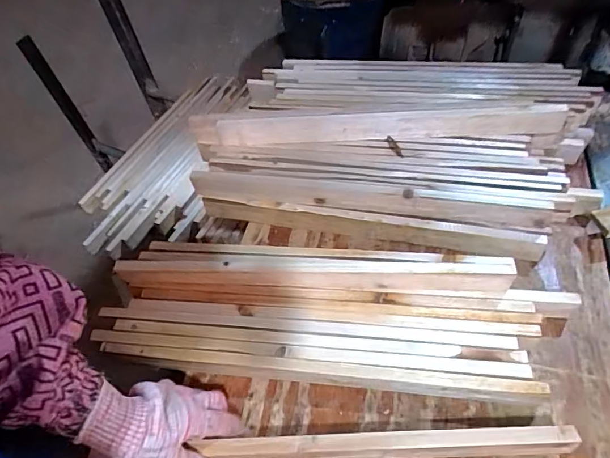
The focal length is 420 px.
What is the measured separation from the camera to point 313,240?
2.110ft

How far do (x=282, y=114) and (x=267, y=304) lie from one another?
0.291m

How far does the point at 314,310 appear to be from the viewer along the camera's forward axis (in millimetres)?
521

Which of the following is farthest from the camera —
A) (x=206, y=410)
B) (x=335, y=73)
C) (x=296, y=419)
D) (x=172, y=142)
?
(x=172, y=142)

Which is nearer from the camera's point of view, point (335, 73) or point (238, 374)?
point (238, 374)

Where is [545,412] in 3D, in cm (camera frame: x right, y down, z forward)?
(26.4, 20.1, 46.5)

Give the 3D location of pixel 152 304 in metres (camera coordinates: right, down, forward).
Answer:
(-0.196, 0.097, 0.545)

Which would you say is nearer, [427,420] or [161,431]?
[161,431]

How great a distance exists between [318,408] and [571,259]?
39.4cm

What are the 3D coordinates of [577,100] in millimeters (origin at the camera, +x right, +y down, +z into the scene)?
(416, -197, 646)

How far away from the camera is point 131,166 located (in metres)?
1.082

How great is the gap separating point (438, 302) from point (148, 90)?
1123 mm

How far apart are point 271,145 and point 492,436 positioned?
468 mm

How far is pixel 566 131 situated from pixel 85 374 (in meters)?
0.720

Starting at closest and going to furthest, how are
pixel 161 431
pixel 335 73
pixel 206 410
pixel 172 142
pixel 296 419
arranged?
pixel 161 431 → pixel 206 410 → pixel 296 419 → pixel 335 73 → pixel 172 142

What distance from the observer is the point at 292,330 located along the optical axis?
505 millimetres

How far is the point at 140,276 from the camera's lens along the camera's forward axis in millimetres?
550

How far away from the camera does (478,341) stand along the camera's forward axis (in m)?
0.480

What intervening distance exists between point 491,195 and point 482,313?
0.164 metres

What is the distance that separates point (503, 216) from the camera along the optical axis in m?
0.562

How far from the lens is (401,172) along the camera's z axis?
1.969ft

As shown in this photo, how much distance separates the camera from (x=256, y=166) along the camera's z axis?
2.075 ft

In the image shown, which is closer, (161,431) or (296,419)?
(161,431)
